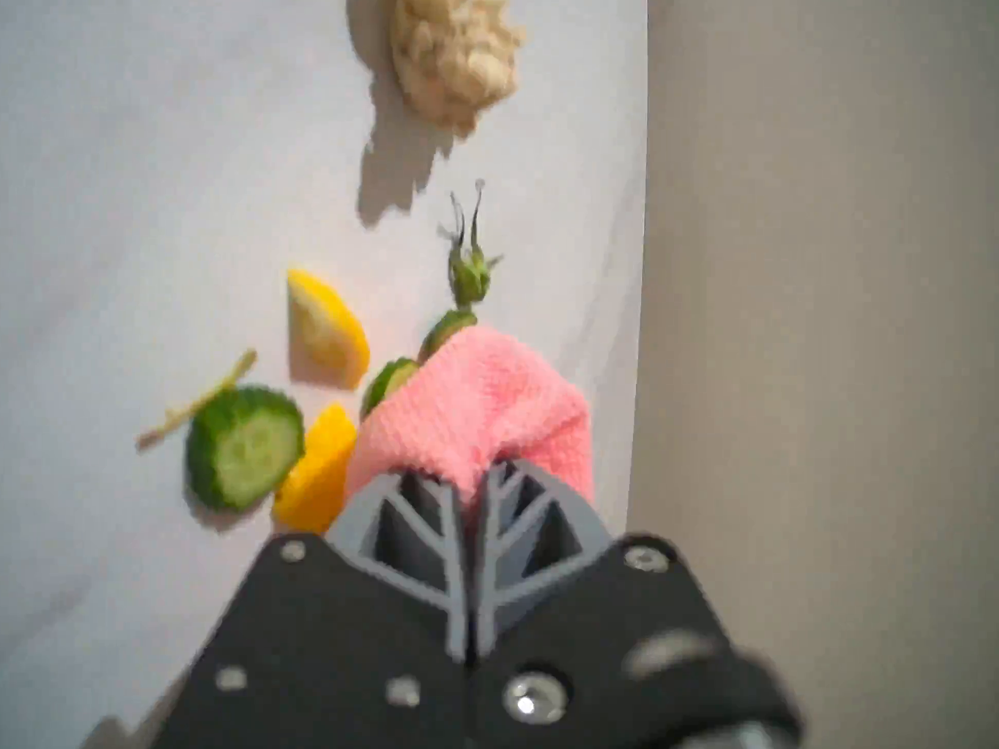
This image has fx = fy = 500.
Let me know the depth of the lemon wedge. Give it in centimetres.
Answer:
~12.0 cm.
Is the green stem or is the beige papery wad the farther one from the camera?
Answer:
The green stem.
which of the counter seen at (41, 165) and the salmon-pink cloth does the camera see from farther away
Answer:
The salmon-pink cloth.
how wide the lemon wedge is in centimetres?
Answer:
~1.4 cm.
